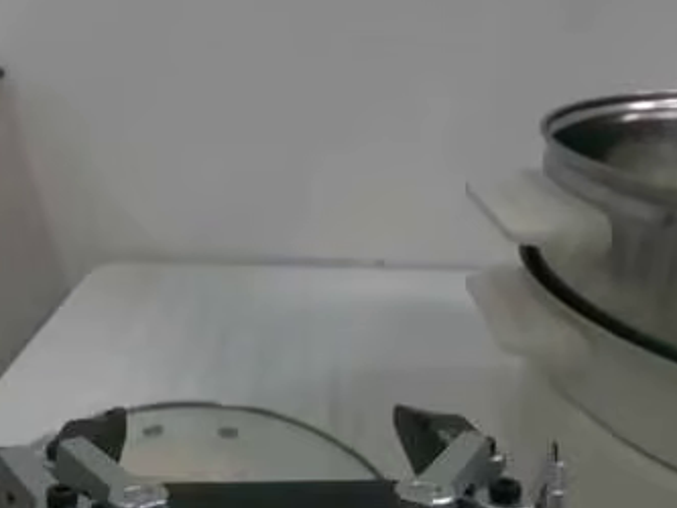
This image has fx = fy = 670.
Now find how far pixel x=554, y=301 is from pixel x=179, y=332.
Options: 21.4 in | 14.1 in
14.1 in
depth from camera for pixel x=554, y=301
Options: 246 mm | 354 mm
354 mm
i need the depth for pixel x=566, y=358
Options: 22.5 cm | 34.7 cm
34.7 cm
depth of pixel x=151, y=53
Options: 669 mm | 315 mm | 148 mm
669 mm
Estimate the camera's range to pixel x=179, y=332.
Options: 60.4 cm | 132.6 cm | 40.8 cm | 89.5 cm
60.4 cm
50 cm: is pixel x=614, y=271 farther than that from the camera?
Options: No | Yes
No
